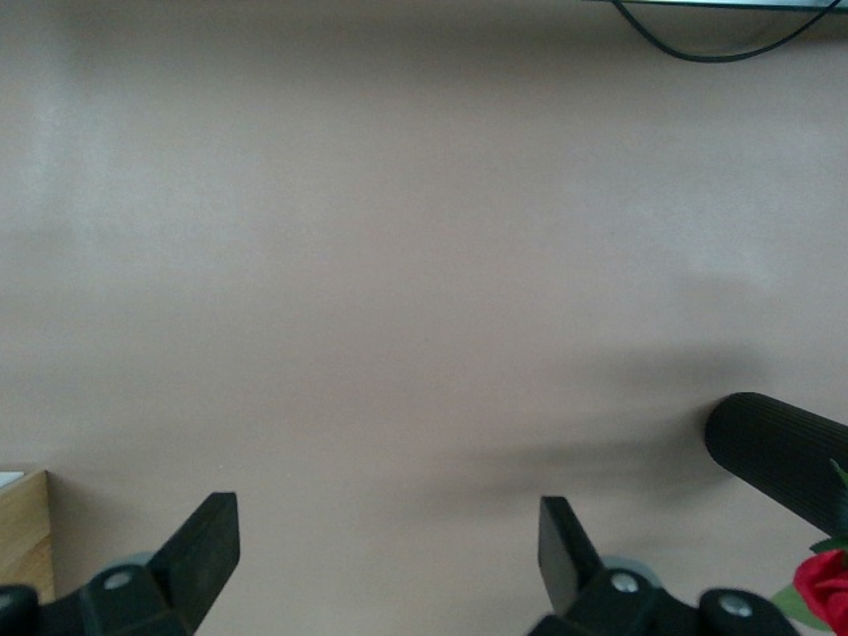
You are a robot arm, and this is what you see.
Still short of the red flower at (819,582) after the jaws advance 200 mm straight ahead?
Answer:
No
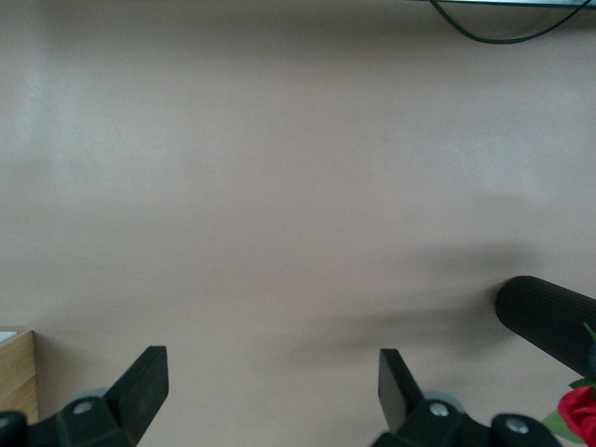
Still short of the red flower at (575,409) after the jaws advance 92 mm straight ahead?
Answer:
Yes
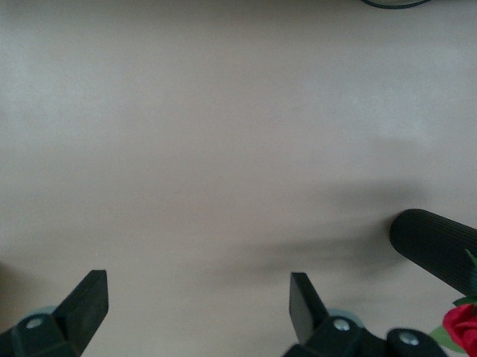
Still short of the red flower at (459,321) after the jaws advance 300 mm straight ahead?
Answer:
No
